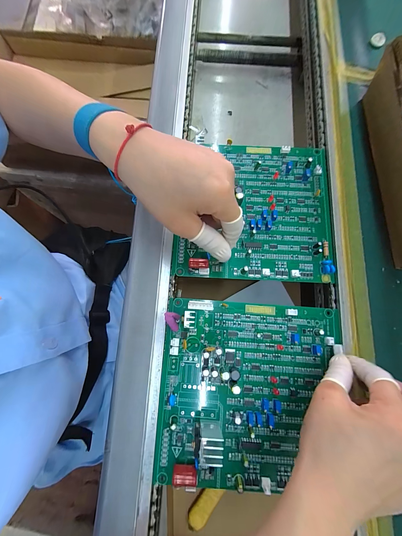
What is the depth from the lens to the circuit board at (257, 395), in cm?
22.8
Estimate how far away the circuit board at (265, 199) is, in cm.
27.1
